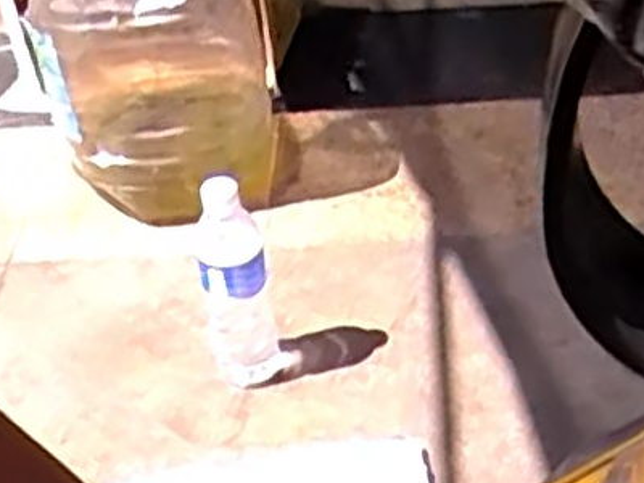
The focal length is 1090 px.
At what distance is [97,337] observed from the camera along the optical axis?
1175mm

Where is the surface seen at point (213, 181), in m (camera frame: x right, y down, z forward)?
(-0.096, -0.054, 0.991)

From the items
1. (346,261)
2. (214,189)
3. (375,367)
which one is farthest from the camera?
(346,261)

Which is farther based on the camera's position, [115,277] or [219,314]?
[115,277]

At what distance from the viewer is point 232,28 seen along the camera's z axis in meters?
1.389

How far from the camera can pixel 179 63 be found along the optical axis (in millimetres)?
1397

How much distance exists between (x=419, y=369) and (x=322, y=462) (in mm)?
149

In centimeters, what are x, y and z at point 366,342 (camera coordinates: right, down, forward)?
(4.7, 10.5, 114.6)

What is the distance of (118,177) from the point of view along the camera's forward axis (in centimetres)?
129.1

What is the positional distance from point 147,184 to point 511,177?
0.426 meters

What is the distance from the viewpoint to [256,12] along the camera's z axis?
55.21 inches

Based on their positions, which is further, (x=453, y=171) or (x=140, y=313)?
(x=453, y=171)

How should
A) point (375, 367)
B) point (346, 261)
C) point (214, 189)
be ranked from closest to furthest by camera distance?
point (214, 189) < point (375, 367) < point (346, 261)

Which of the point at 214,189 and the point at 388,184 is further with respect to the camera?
the point at 388,184

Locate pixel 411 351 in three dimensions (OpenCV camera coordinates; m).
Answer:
(0.094, 0.115, 1.137)

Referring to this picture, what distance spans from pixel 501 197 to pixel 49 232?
22.67 inches

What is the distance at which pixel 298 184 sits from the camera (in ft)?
4.546

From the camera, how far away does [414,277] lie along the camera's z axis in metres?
1.218

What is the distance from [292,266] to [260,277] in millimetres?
193

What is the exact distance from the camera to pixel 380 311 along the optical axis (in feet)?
3.858

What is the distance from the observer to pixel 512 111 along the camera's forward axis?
4.610 ft

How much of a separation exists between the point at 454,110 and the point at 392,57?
5.81 inches
